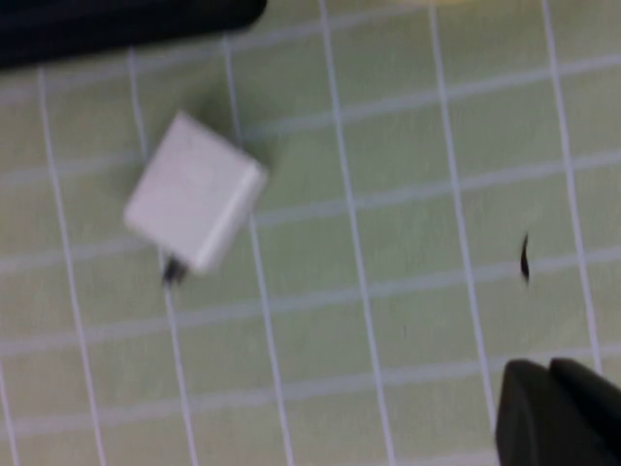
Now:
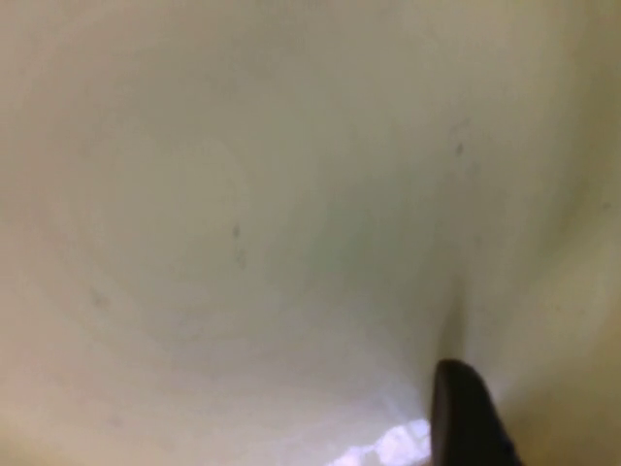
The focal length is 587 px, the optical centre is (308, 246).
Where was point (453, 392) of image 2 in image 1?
on the gripper
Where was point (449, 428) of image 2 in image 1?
on the gripper
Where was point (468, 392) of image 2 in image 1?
on the gripper
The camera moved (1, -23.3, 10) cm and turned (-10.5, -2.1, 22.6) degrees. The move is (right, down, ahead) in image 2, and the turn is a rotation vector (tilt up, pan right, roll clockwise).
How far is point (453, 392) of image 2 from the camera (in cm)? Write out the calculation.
In image 1: it moves with the camera, so can't triangulate
Depth ≈ 10.0 cm
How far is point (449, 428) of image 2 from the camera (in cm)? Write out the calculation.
In image 1: it moves with the camera, so can't triangulate
Depth ≈ 9.1 cm
